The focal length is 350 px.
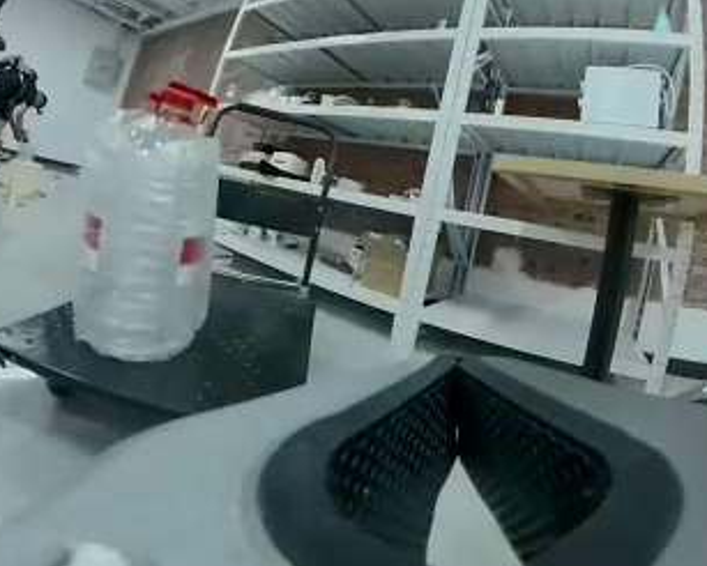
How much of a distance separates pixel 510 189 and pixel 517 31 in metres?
0.890

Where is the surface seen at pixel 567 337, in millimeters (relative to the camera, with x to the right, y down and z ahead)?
(850, 263, 1278)

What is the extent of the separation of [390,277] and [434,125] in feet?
2.339

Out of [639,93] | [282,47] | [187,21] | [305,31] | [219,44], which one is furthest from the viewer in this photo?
[187,21]

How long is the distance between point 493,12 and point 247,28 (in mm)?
2777

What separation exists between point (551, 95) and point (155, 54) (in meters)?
5.743

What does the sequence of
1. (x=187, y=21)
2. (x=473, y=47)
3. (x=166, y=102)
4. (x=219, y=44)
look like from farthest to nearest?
(x=187, y=21), (x=219, y=44), (x=473, y=47), (x=166, y=102)

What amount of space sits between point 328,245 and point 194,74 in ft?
10.062

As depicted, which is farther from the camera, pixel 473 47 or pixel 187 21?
pixel 187 21

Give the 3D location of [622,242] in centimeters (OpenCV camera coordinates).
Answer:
(67.6, -7.0, 71.7)

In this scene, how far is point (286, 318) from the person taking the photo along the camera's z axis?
1095mm

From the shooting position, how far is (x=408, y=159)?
209.9 cm

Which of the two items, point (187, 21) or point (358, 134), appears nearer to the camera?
point (358, 134)

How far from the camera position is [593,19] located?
47.85 inches

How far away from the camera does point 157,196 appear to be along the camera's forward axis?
58.9 centimetres

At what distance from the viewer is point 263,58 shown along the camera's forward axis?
2.159 m

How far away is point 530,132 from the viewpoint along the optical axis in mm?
1130

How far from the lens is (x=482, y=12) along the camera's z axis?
1169mm

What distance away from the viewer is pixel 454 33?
4.078ft

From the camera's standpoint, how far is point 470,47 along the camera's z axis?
1.207 meters

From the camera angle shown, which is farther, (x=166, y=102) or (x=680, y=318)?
(x=680, y=318)

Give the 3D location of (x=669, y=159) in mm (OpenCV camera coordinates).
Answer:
(1237, -430, 955)

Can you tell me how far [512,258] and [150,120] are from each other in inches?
69.35
